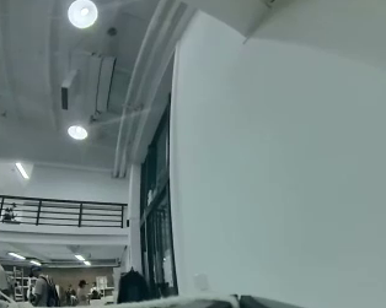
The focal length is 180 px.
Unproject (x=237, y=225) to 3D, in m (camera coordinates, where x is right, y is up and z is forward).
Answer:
(0.179, -0.292, 0.704)

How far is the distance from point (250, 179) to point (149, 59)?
3.80 m

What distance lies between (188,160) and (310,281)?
113.7cm

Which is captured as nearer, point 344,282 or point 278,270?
point 344,282

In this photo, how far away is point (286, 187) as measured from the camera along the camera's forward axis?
1.709ft

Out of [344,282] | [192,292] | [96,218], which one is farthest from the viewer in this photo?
[96,218]

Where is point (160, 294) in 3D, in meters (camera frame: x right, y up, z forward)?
(-0.697, -2.340, 2.616)

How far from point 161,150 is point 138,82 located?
1.59m

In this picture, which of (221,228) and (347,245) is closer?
(347,245)

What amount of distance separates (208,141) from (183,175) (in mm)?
414

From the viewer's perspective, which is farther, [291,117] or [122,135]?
[122,135]

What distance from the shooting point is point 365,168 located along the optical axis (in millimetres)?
312

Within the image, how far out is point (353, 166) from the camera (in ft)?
1.12

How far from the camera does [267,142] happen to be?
0.66 m

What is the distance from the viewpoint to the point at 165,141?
438.2cm

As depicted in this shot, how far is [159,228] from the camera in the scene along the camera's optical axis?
317.8 cm

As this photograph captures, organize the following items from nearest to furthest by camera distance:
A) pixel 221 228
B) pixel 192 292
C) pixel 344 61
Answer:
pixel 344 61 → pixel 221 228 → pixel 192 292

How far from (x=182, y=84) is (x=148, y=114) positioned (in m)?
2.66

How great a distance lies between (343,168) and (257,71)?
628 mm

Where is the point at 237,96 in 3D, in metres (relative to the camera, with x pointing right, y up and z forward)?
(0.217, 0.302, 0.942)

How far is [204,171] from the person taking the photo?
43.28 inches

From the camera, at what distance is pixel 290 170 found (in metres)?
0.53

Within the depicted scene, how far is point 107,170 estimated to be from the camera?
271.02 inches
